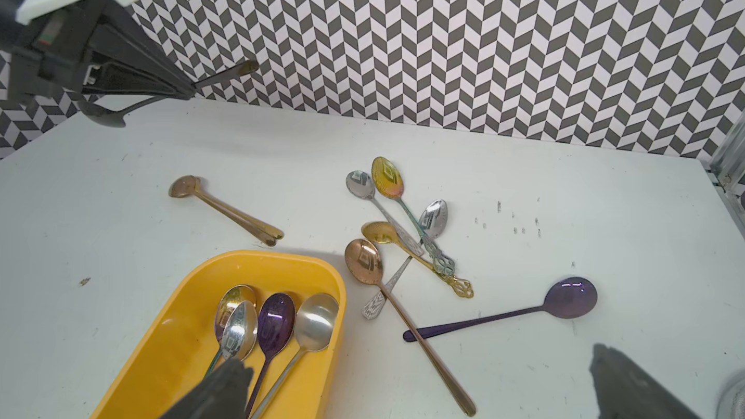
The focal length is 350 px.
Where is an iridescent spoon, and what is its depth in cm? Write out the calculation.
Location: (389, 182)
Opposite edges: (375, 159), (445, 274)
Span in the image = sqrt((445 - 375)^2 + (274 - 159)^2) = 135 px
Physical span ≈ 18.7 cm
Distance = focal length * physical span / span in the image = 350 * 18.7 / 135 = 48.5 cm
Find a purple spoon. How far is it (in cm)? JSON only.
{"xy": [573, 297], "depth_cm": 37.9}
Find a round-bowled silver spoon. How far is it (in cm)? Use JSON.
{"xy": [434, 216], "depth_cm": 46.7}
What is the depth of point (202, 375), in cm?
33.0
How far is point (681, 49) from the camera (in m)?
0.468
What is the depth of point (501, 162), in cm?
56.7
